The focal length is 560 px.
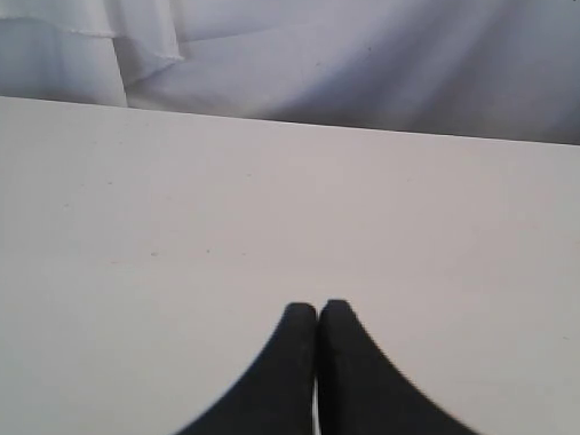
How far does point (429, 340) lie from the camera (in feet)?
1.26

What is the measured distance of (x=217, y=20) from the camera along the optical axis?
82.0 centimetres

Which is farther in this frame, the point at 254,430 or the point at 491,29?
the point at 491,29

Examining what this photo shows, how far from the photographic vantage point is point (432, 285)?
1.424ft

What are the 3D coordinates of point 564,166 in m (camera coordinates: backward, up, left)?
(-0.615, 0.056, -0.304)

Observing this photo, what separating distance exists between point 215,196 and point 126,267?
124mm

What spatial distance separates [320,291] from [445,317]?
0.09m

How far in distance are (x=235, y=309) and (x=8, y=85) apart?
0.62m

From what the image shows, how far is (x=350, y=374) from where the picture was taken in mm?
85

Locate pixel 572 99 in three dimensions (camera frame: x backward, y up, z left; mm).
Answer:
(-825, 176, -420)

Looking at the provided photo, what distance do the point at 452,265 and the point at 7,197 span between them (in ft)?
1.31

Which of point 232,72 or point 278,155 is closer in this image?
point 278,155

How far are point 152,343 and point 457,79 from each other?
635 millimetres

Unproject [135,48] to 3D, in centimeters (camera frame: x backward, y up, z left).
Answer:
(-83.9, 24.7, 22.6)

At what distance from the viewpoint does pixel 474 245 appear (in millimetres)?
481

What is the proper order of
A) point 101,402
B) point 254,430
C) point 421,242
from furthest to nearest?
point 421,242, point 101,402, point 254,430

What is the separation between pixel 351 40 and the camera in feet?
2.61

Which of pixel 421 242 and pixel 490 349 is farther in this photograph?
pixel 421 242

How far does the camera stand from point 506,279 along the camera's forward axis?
0.44m

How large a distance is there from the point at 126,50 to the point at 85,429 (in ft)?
2.11

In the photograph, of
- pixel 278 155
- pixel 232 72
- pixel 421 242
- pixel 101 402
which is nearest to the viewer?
pixel 101 402

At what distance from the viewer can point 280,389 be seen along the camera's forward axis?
0.08 meters

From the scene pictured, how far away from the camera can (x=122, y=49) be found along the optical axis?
0.84 m
